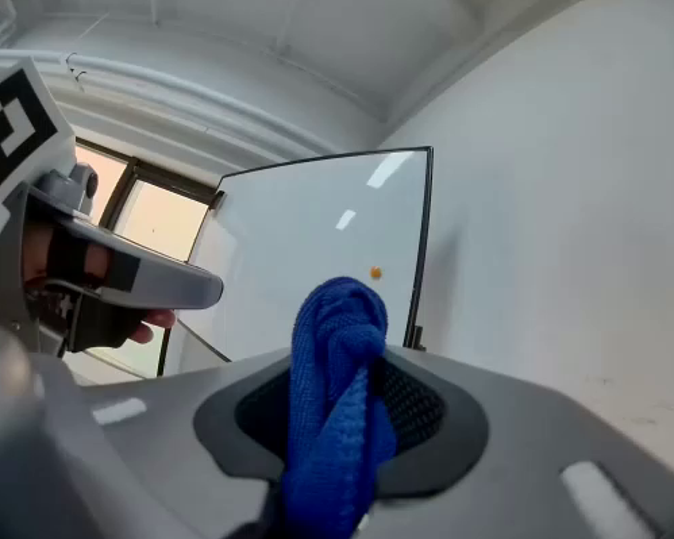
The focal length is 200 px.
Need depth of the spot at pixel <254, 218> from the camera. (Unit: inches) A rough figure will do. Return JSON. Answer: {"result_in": 35}
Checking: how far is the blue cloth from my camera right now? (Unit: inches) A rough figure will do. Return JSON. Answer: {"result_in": 4}
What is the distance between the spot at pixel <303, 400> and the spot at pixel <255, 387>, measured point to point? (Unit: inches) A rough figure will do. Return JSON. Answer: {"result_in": 1}
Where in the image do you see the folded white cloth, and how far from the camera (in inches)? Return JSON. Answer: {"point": null, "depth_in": null}
